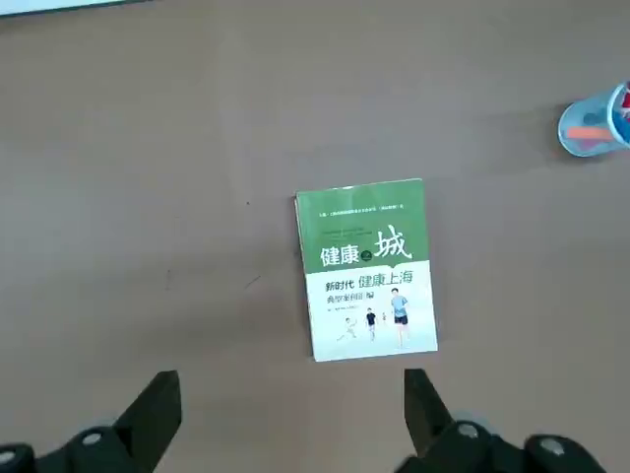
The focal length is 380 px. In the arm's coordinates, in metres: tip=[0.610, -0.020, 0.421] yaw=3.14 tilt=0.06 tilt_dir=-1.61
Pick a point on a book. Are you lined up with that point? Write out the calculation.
Book: at (364, 238)
Where the gripper would land: (310, 262)
Gap right in the picture ≈ 0.075 m
Gap up in the picture ≈ 0.032 m
Picture right, in the arm's axes = (cos(yaw), sin(yaw)) = (cos(3.14), sin(3.14)) = (-1.000, 0.002)
Picture up, in the arm's axes = (-sin(yaw), cos(yaw)) = (-0.002, -1.000)
Move = gap right × picture right + gap up × picture up = 0.075 × (-1.000, 0.002) + 0.032 × (-0.002, -1.000) = (-0.075, -0.032) m
Goal = tip + move = (0.610, -0.020) + (-0.075, -0.032) = (0.535, -0.052) m
Length of the move = √((-0.075)² + (-0.032)²) = 0.082 m
Lined up (within 0.02 m)? 0.082 ≥ 0.02, so no
